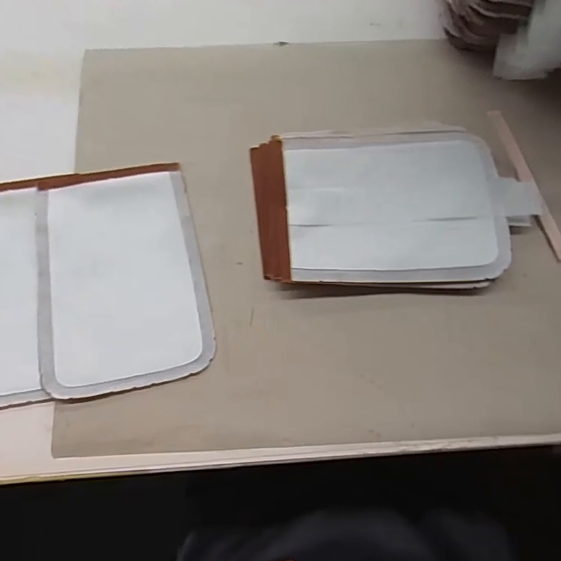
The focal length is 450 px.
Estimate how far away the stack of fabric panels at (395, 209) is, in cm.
37.9
